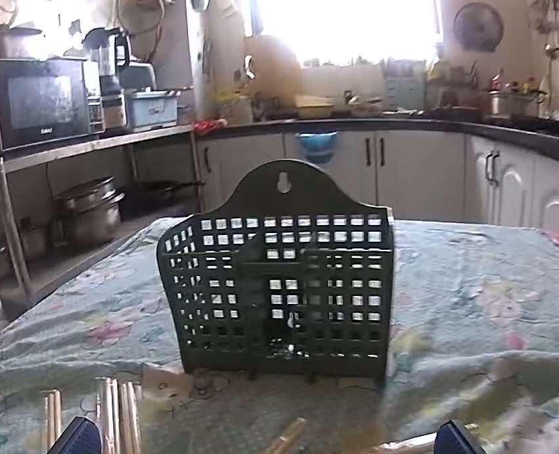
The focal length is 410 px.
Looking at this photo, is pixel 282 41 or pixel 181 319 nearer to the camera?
pixel 181 319

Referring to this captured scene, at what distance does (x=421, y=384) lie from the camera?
0.300 m

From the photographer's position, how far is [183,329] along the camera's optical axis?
0.335 meters

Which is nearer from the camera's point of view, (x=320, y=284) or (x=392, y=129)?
(x=320, y=284)

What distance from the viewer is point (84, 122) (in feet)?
3.923

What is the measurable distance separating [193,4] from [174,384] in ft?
7.670

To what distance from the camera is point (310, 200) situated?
351mm

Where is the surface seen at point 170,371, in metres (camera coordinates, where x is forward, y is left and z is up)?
(0.343, 0.099, -0.127)

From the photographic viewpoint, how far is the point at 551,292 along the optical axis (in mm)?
443

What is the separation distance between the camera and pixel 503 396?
267 mm

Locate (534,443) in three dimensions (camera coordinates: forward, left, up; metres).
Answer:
(0.215, -0.181, -0.139)

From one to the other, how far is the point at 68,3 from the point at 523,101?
2005 millimetres

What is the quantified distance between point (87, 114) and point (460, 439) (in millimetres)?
1382

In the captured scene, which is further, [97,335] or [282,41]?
[282,41]

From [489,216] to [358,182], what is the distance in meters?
0.645

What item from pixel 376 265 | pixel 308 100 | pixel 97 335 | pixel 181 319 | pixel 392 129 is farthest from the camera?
pixel 308 100

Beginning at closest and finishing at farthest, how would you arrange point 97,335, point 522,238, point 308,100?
point 97,335 < point 522,238 < point 308,100

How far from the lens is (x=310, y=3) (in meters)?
2.289

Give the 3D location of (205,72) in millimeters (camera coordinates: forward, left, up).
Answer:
(2313, 423, 935)

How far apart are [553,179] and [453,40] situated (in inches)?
63.01

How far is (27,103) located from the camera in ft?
3.108

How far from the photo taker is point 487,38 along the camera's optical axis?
1.977 metres

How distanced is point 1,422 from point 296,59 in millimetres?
2376
